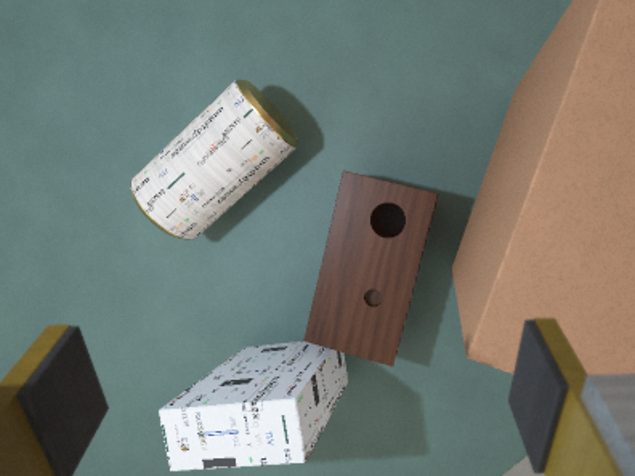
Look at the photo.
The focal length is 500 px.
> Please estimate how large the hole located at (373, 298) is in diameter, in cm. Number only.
1.4
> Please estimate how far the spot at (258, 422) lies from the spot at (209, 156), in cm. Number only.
18.9
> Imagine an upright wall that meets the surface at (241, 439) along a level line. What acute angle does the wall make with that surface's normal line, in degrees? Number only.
0
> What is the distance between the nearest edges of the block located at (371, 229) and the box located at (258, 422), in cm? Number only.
0.4
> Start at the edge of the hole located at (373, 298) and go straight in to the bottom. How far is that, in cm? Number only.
0.7
